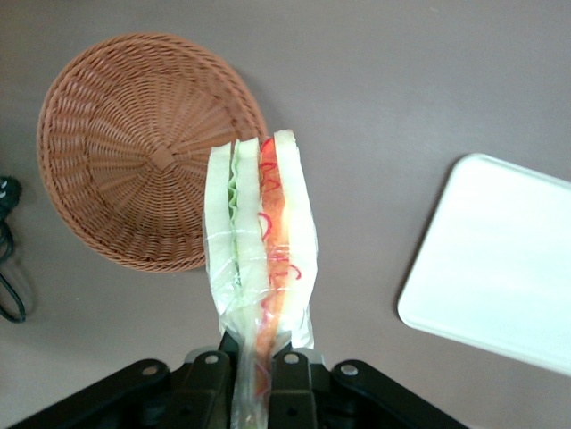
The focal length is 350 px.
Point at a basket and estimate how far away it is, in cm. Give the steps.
Location: (136, 112)
Endpoints: (92, 247), (191, 43)
Apparent size = sqrt((191 - 92)^2 + (247 - 43)^2) = 227 px
Real size ≈ 28.7 cm
Distance = focal length * real size / apparent size = 350 * 28.7 / 227 = 44.3 cm
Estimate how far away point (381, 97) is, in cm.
45.7
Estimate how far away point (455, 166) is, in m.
0.47
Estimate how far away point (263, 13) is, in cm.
43.8
